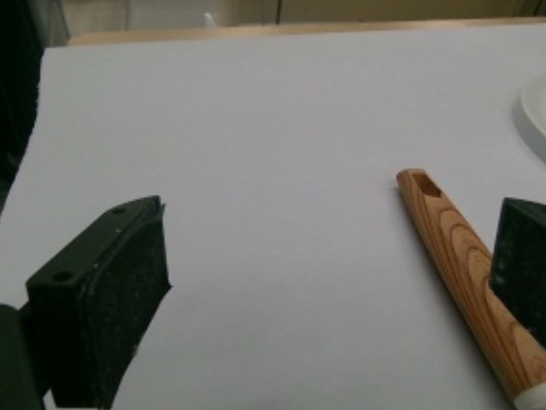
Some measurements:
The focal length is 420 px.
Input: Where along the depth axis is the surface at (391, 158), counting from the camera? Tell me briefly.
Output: Maybe 0.239m.
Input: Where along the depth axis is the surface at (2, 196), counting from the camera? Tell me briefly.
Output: Maybe 1.217m.
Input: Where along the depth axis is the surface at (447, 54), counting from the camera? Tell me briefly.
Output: Maybe 0.372m.
